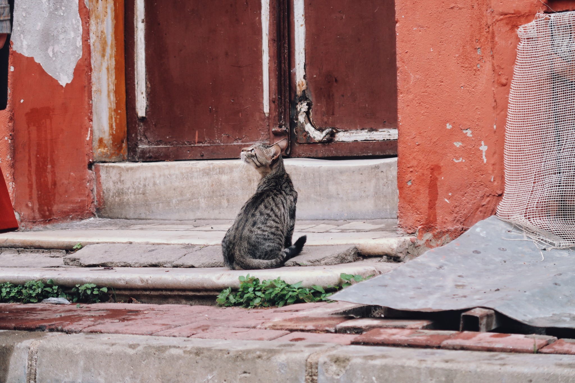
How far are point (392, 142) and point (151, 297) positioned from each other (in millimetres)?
3861

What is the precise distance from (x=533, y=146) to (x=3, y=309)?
3245mm

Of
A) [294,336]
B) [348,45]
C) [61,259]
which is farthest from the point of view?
[348,45]

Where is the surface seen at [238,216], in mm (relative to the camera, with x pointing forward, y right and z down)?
(7887, -325, 163)

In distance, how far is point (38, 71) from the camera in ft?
36.6

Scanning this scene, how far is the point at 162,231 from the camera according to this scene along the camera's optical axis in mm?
10109

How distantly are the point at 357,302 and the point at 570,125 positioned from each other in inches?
86.8

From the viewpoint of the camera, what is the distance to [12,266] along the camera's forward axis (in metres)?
8.87

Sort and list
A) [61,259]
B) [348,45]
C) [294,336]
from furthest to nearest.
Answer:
[348,45]
[61,259]
[294,336]

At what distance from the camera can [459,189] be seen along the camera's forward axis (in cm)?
751

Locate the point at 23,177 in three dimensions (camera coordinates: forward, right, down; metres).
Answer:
(11.09, -2.45, -0.13)

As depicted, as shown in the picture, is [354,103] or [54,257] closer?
[54,257]

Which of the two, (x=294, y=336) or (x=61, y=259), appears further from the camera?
(x=61, y=259)

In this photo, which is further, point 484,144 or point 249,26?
point 249,26

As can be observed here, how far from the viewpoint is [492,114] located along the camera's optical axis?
734 cm

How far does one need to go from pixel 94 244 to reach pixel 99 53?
3.07 metres

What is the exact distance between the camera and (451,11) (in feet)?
24.6

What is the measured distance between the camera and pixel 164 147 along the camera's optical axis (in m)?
12.3

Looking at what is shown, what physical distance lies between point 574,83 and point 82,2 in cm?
601

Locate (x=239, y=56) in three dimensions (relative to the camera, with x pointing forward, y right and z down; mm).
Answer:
(11750, -471, -1331)

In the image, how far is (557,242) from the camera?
6434 millimetres

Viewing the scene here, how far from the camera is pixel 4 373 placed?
513 cm

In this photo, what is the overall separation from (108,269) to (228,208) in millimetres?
3097
